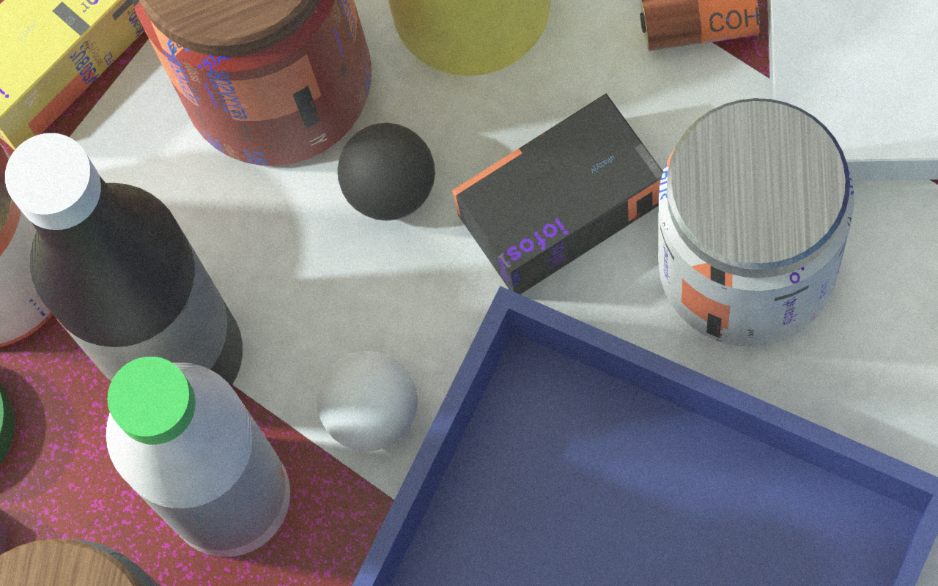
distance camera the battery near 697,21
Reply in plain English. Answer: Maybe 104.1 centimetres.
Would you say the jar near 753,221 lies more than 40 centimetres from where the camera is? (yes/no) Answer: yes
What is the direct line distance between the bottle near 117,265 and the jar near 753,221? Reply in plain English. Answer: 24.8 centimetres
Which one's nearer, the spot at pixel 697,425 or the bottle near 117,265? Reply in plain English. Answer: the bottle near 117,265
Find out if the box near 560,195 is farther than 48 centimetres from the camera
(yes/no) Answer: yes
How far is the spot at pixel 165,4 from where the picture was taken? Reply in plain English. Answer: 93.8 centimetres from the camera.
How much distance separates the camera from the spot at pixel 808,38? Reply in plain English. Answer: 103.2 centimetres or so.
